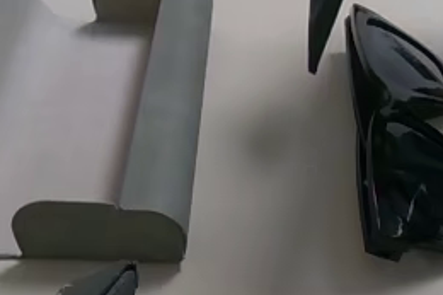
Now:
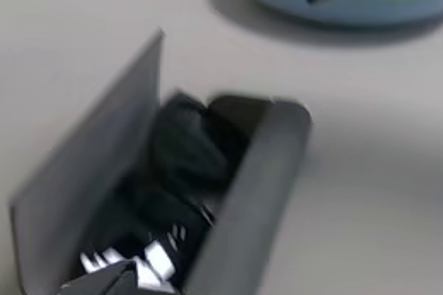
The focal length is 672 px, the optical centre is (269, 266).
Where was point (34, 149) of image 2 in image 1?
out of view
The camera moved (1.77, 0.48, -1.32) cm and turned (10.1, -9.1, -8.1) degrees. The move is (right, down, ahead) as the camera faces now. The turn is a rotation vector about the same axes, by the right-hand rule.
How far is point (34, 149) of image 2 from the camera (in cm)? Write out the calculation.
Match in image 1: out of view, so can't triangulate
Depth by eye: about 35.8 cm
